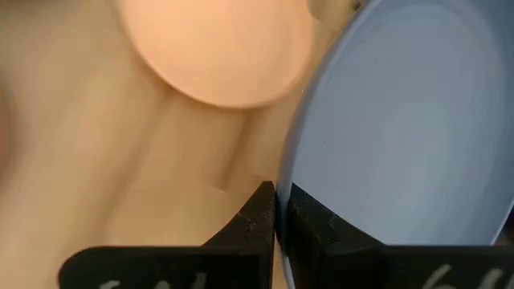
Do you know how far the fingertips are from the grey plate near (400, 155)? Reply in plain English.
The grey plate near (400, 155) is located 0.075 metres from the end effector's fingertips.
